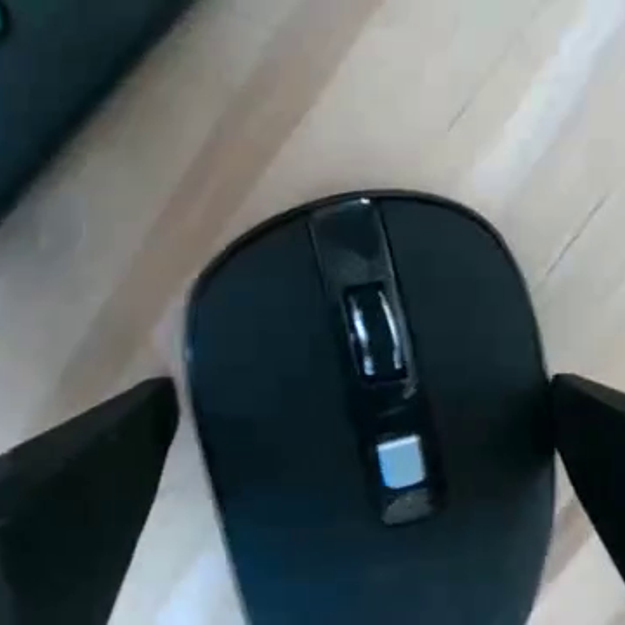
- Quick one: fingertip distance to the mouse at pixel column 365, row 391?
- Around 0.9 inches, I'd say.
